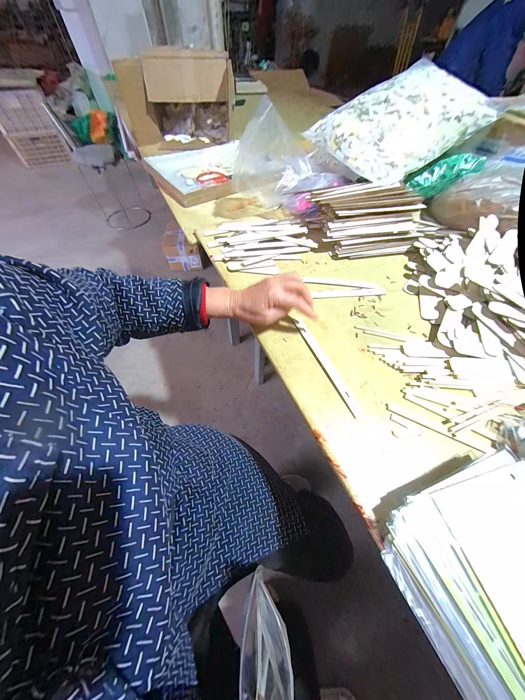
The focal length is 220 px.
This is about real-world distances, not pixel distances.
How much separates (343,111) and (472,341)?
1.908 ft

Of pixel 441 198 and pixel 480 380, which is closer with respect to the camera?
pixel 480 380

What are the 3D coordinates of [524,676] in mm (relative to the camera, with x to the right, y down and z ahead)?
(202, 252, 171)

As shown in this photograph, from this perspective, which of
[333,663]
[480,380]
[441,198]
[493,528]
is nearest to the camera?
[493,528]

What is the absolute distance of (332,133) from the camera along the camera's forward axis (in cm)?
52.2

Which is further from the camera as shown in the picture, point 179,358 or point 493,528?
point 179,358

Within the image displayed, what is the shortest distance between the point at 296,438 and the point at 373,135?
987mm

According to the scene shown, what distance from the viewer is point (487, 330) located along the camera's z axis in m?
0.37

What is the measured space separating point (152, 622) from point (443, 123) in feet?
2.96

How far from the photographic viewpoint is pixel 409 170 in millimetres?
511

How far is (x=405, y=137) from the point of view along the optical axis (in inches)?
19.12

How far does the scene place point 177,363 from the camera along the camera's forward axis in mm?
1171

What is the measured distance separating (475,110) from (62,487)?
0.92 metres

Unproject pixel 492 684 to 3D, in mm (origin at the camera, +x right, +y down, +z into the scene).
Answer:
(181, 264, 174)

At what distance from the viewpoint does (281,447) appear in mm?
969

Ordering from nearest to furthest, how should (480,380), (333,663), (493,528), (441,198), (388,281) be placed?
(493,528), (480,380), (388,281), (441,198), (333,663)

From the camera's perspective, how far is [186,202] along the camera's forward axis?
634 millimetres

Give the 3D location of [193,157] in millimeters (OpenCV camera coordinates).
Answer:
(-245, -686, 787)

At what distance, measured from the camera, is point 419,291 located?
0.46m

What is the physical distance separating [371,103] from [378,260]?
0.35 metres

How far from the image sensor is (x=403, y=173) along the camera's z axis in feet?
1.68

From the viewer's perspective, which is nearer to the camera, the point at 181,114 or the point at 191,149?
the point at 191,149

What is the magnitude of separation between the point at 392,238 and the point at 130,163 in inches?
92.69
